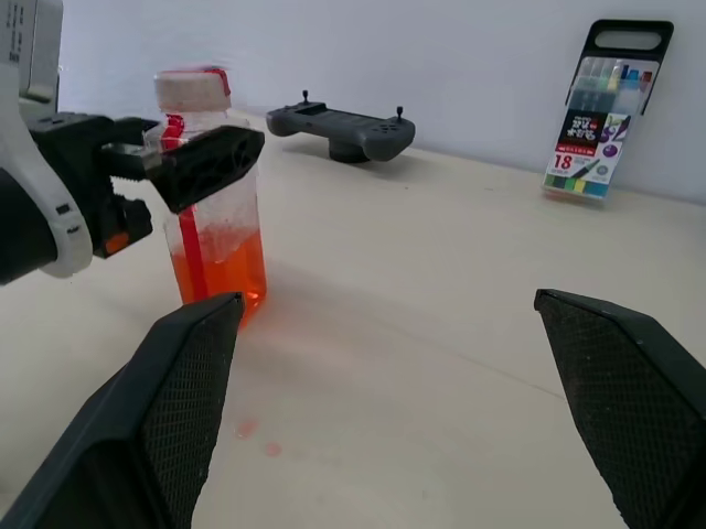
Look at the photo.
Prompt: How wide is the cap from the gripper's point of view? Tell me briefly.
Response: The cap: about 2.1 cm.

Prompt: Say the depth of the bottle at <214, 241>. Tell me briefly.
Response: Close to 25.0 cm.

Prompt: How long do you think the cap is? Tell me briefly.
Response: About 3.5 cm, I think.

